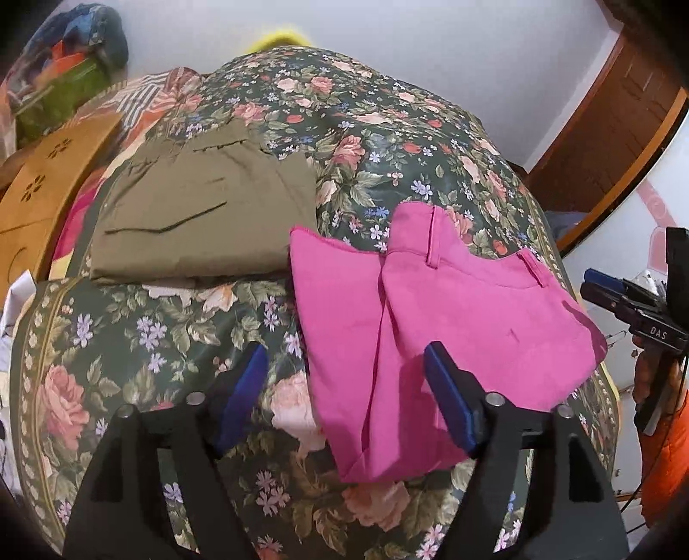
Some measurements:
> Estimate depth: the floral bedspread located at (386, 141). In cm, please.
Approx. 29.5 centimeters.
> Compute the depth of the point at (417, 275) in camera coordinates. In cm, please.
Approx. 15.8 centimeters.
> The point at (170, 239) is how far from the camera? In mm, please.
Approx. 168 millimeters.
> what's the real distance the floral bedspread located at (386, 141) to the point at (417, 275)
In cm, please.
Approx. 21.8 centimeters.
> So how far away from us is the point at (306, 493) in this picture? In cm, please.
Approx. 11.0 centimeters.
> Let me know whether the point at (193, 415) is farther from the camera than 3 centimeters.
Yes.
